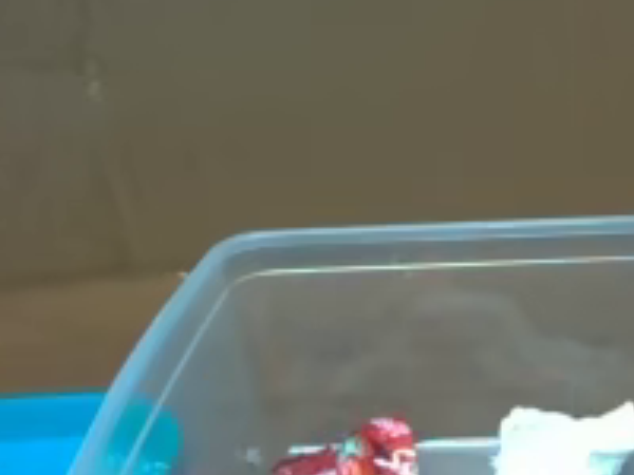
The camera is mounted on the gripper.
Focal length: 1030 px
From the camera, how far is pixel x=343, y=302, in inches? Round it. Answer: Roughly 16 inches.
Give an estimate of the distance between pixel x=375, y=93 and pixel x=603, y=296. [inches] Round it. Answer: Roughly 9 inches.
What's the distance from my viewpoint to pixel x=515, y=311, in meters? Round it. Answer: Roughly 0.40 meters.
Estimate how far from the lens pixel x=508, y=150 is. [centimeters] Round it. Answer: Roughly 58 centimeters.
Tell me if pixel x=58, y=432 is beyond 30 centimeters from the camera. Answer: Yes.
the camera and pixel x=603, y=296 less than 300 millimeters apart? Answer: No.
